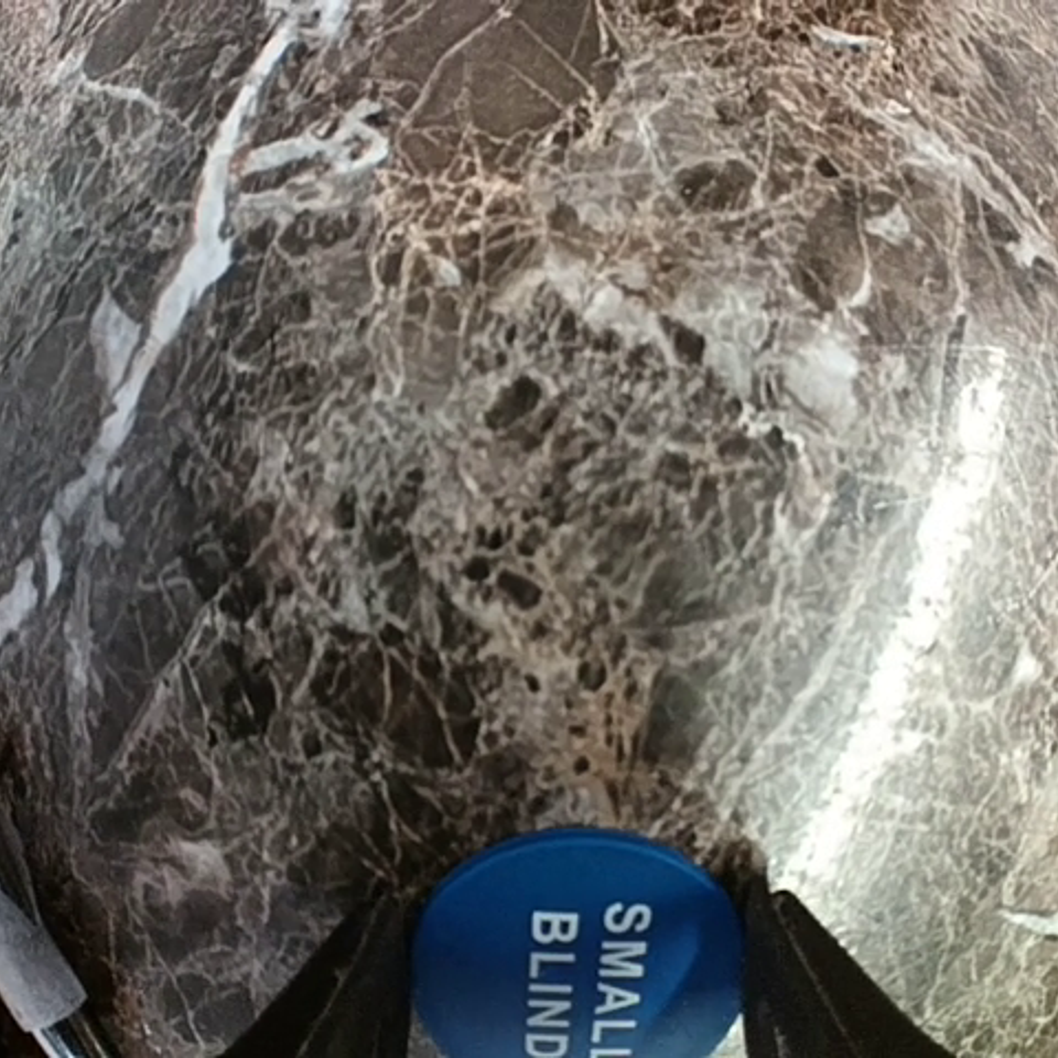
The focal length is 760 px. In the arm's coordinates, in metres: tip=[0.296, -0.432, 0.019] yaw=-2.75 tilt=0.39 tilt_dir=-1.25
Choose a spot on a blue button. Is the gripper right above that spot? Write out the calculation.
Blue button: at (569, 942)
Spot straight below the gripper: (576, 932)
Offset right in the picture ≈ -0.001 m
Offset up in the picture ≈ -0.001 m
Picture right, in the arm's axes = (cos(yaw), sin(yaw)) = (cos(-2.75), sin(-2.75)) = (-0.924, -0.382)
Picture up, in the arm's axes = (-sin(yaw), cos(yaw)) = (0.382, -0.924)
Move = offset right × picture right + offset up × picture up = -0.001 × (-0.924, -0.382) + (-0.001) × (0.382, -0.924) = (0.001, 0.001) m
New position = tip + move = (0.296, -0.432) + (0.001, 0.001) = (0.297, -0.431) m
Length of the move = √(0.001² + 0.001²) = 0.001 m
Lined up (within 0.02 m)? 0.001 < 0.02, so yes
